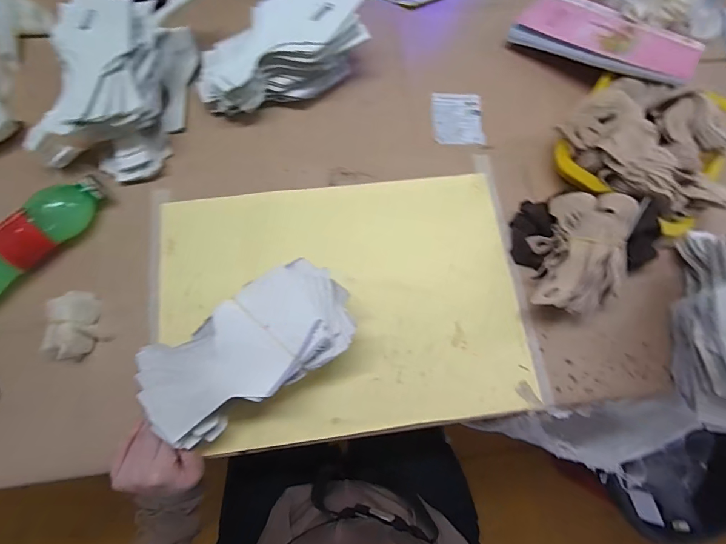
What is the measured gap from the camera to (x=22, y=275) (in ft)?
1.515

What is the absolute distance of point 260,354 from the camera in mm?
385

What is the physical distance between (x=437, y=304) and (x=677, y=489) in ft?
2.799

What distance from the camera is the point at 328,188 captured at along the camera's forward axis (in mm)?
513

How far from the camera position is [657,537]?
2.516 ft

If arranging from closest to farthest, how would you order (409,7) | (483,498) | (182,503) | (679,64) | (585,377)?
(182,503) → (585,377) → (679,64) → (409,7) → (483,498)

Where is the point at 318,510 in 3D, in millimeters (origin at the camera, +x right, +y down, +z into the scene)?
(-55, 293, 484)

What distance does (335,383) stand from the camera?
45.8cm

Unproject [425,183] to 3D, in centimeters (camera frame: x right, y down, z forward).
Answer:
(8.6, -12.3, 54.6)

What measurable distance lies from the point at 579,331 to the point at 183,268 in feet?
1.626

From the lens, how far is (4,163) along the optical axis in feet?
1.695

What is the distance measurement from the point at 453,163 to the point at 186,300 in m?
0.395

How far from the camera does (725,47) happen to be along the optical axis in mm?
681

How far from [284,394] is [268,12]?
464mm

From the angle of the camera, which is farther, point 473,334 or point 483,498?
point 483,498

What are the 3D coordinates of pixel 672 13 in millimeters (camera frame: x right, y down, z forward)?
(463, -386, 588)

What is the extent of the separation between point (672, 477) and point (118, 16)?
1329 mm

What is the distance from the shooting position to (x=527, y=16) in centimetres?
60.0

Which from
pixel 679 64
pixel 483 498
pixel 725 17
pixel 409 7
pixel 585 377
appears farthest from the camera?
pixel 483 498

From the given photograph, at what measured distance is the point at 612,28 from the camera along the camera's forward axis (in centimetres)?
58.8

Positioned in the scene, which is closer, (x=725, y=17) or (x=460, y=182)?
(x=460, y=182)

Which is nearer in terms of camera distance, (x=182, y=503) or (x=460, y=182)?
(x=182, y=503)

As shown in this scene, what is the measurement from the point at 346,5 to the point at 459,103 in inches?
8.02
